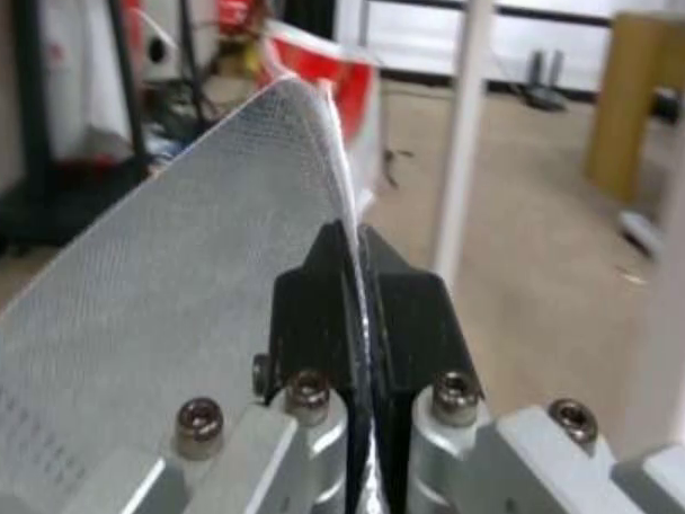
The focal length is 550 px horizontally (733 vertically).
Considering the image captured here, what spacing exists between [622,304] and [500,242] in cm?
28.9

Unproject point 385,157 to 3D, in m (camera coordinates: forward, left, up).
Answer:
(1.828, -0.141, 0.245)

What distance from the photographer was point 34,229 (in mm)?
977

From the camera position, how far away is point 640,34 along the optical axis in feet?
5.50

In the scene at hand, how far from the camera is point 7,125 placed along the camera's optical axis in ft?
3.42

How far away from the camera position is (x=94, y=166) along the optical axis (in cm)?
116.9

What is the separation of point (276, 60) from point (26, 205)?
23.69 inches

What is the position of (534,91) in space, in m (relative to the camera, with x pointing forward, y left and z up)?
(2.853, -0.971, 0.628)

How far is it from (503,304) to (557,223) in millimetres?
499

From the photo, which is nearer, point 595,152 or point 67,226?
point 67,226

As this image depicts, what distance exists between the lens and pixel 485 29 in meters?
0.74

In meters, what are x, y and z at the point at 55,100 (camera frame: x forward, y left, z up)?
(1.037, 0.563, 0.229)

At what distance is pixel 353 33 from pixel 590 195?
59.06 inches

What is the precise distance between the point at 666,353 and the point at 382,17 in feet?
9.03

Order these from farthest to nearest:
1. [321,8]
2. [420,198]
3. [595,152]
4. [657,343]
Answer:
[321,8]
[595,152]
[420,198]
[657,343]

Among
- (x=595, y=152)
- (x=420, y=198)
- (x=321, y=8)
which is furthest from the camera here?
(x=321, y=8)

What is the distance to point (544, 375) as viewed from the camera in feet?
3.06

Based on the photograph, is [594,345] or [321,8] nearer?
[594,345]

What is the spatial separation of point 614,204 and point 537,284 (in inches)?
25.50

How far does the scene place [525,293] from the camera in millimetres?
1164

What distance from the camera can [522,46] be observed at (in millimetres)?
2897

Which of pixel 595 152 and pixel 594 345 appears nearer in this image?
pixel 594 345

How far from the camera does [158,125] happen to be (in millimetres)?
1414
